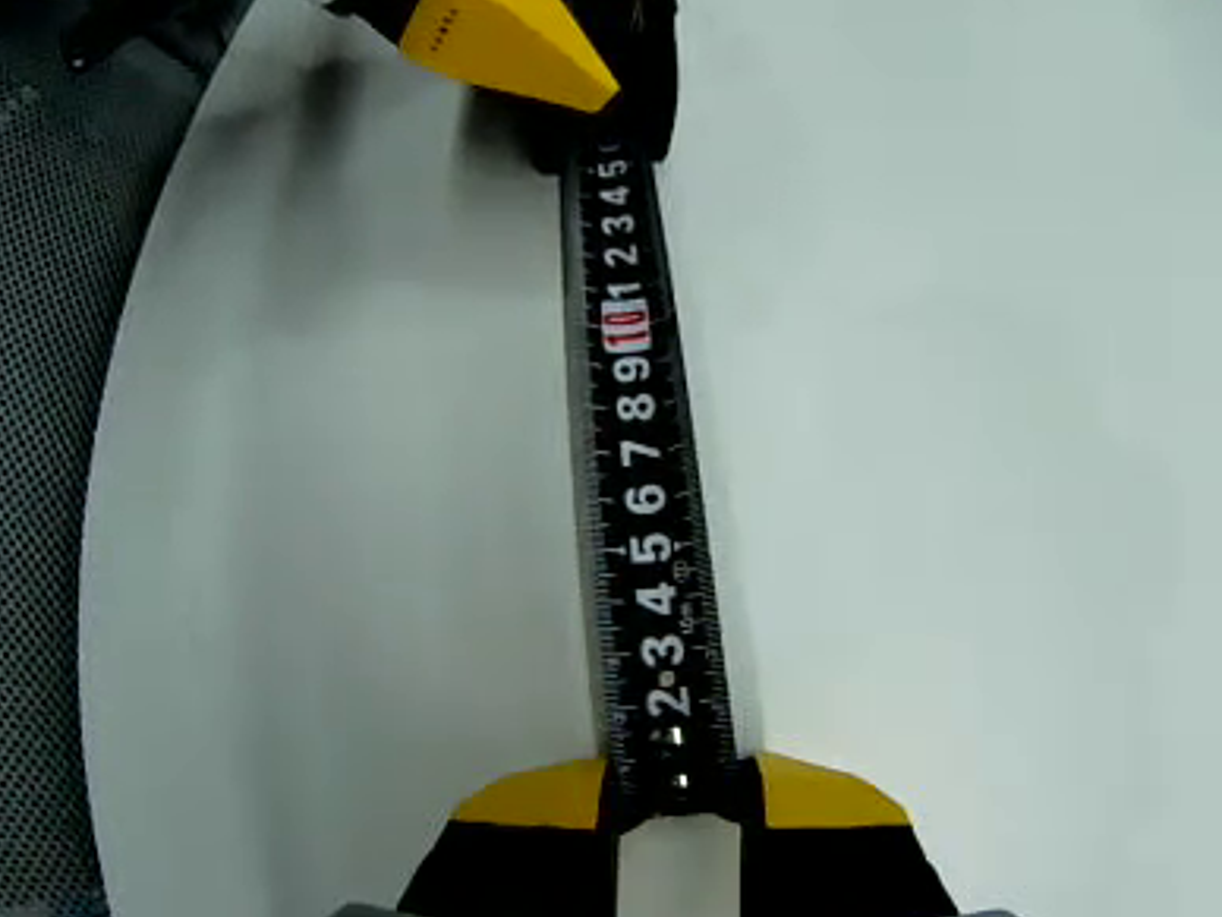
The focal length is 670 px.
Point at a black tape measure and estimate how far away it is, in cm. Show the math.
Pixel: (650, 584)
Opposite edges: (581, 487), (696, 472)
Apparent span = √((696 − 581)² + (487 − 472)²) = 116 px
True span ≈ 2.2 cm
Depth = focal length × true span / apparent span = 670 × 2.2 / 116 = 12.7 cm
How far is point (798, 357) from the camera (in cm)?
15.8
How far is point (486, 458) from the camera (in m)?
0.151
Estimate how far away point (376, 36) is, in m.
0.212
